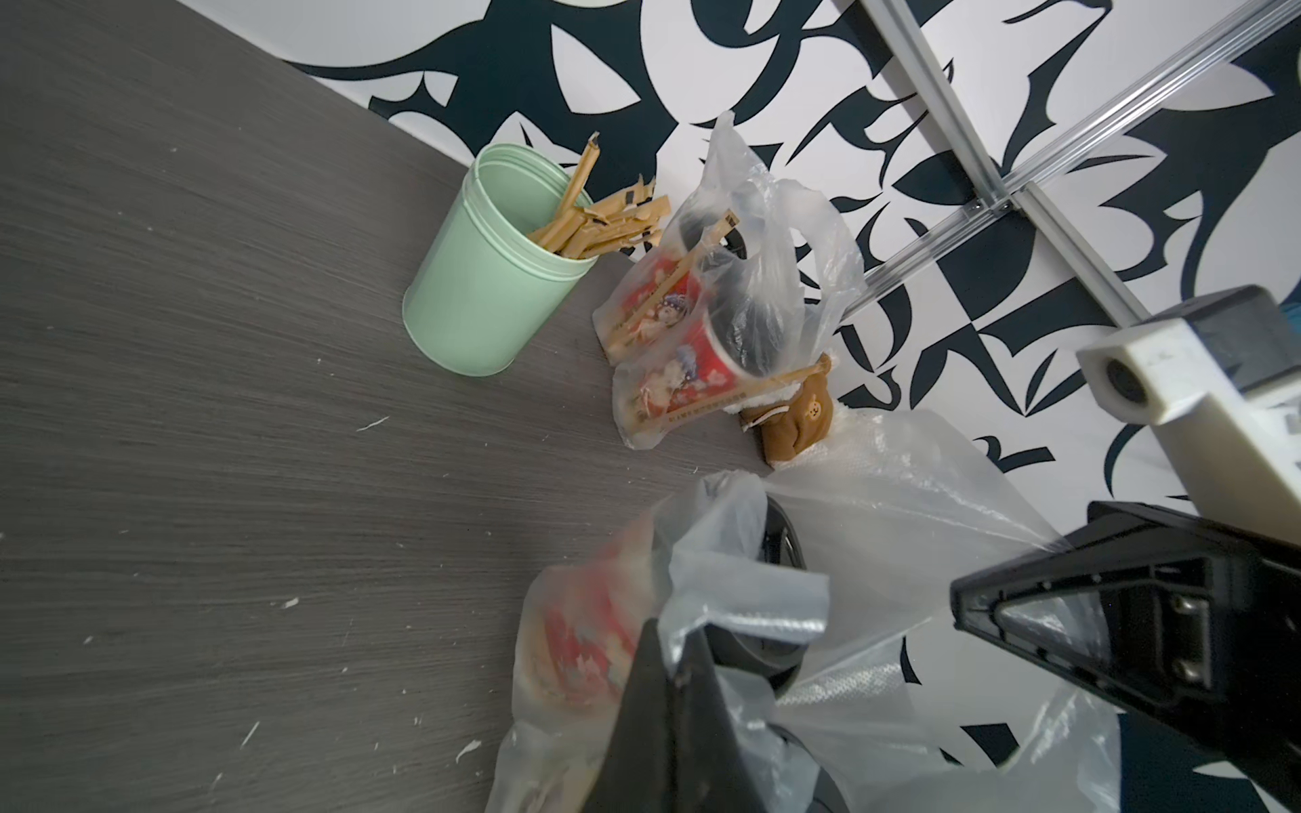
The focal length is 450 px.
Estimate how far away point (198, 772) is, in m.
0.209
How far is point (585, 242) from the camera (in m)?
0.303
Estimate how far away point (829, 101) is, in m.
0.578
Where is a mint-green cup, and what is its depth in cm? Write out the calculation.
Position in the image: (490, 286)
Endpoints: (452, 370), (557, 165)
Apparent size = √((557 − 452)² + (370 − 165)²) = 230 px
Actual size ≈ 18.1 cm
Depth = focal length × actual size / apparent size = 450 × 18.1 / 230 = 35.4 cm
